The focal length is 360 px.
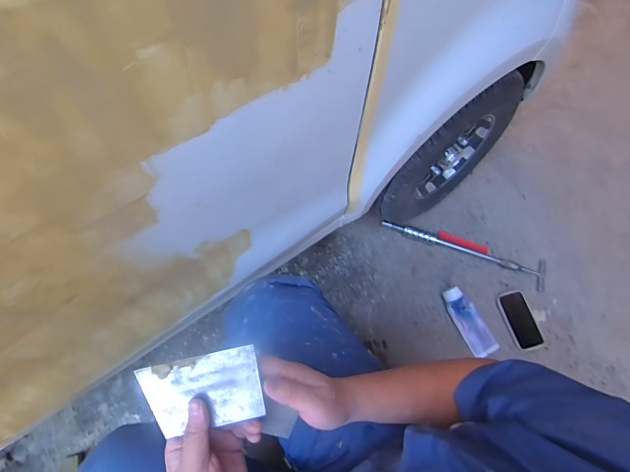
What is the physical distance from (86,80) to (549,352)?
1187 mm

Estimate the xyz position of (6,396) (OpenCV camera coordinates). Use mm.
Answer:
(-430, 224, 496)

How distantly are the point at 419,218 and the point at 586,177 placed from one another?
661 mm

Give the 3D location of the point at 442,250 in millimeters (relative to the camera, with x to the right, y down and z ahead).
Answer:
(383, 43, 1072)

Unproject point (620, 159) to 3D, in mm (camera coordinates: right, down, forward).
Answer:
(1090, -273, 1268)

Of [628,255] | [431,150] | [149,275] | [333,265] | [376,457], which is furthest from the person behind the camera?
[628,255]

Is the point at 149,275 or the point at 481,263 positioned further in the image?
the point at 481,263

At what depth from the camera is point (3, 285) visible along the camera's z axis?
0.337 meters

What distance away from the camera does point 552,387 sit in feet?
1.147

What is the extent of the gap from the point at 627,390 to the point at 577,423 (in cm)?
102.2

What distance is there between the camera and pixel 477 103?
2.589 ft

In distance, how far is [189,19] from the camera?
0.864 ft

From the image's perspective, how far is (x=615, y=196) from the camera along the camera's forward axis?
4.005ft

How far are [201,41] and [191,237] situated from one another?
27.1cm

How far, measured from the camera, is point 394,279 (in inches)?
40.94

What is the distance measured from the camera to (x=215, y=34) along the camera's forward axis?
283 millimetres

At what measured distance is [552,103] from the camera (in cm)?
131.9

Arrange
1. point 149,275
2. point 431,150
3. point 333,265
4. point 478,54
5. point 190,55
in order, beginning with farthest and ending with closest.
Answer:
point 333,265 → point 431,150 → point 478,54 → point 149,275 → point 190,55

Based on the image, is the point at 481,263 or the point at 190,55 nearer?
the point at 190,55

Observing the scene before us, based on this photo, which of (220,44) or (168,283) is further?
(168,283)

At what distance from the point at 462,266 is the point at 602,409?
810 mm

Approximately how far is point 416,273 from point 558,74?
93.9cm

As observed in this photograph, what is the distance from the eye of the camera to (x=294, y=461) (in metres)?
0.533
